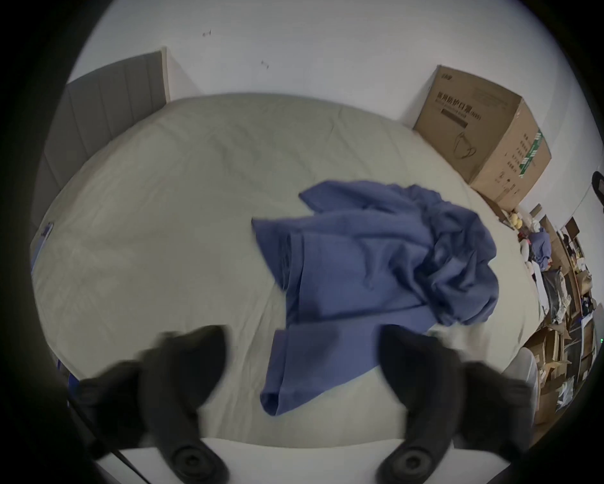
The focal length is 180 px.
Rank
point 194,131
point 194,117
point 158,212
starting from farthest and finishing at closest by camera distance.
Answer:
point 194,117
point 194,131
point 158,212

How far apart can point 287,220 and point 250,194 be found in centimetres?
8.0

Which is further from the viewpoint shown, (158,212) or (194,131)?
(194,131)

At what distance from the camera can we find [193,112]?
0.48 m

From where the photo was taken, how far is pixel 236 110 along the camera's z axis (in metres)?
0.49

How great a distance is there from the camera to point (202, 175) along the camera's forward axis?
0.867ft

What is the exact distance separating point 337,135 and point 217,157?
0.32 meters

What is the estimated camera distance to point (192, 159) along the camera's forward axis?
0.29 m

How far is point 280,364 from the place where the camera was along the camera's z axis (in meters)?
0.14

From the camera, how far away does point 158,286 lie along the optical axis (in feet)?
0.51

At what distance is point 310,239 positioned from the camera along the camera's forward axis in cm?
18.8

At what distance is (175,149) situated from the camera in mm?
311

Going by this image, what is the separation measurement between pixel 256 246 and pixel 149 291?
0.448 ft

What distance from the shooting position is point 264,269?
0.19m

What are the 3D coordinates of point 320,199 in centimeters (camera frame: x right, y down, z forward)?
(2.7, -6.3, 26.2)

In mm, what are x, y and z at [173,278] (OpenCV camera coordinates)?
(-140, 40, 164)

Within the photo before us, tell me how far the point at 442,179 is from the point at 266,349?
0.64 m

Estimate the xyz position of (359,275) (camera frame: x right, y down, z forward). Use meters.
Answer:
(0.062, 0.036, 0.188)

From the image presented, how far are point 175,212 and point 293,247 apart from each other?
17.9cm

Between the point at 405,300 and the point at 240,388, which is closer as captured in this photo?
the point at 240,388

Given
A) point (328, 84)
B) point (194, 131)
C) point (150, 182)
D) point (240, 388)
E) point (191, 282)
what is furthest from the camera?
point (328, 84)

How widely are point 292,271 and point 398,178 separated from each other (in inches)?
13.24
